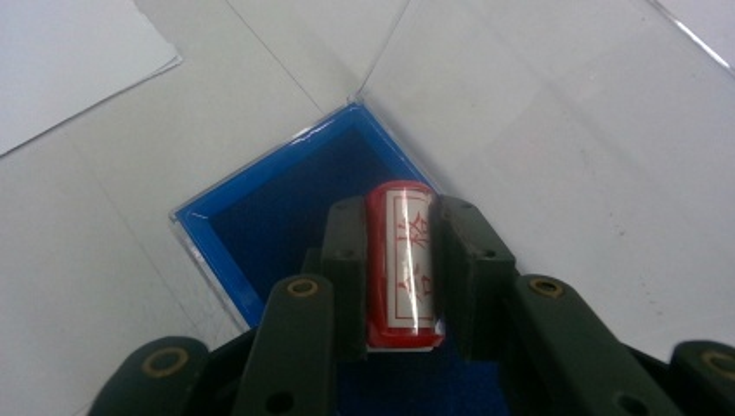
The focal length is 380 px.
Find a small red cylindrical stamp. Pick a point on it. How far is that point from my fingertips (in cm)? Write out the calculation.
Where the fingertips would meet: at (396, 229), depth ≈ 11.2 cm
Small red cylindrical stamp: at (401, 316), depth ≈ 8.6 cm
Ahead = object depth - fingertip depth = 8.6 - 11.2 = -2.6 cm
Right of the fingertips ≈ -0.1 cm
Down from the fingertips ≈ 1.8 cm
Straight-line distance = sqrt(ahead^2 + right^2 + down^2) = sqrt((-2.6)^2 + (-0.1)^2 + 1.8^2) = 3.2 cm
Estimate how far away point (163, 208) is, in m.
0.15
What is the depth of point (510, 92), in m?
0.18
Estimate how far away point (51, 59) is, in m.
0.16
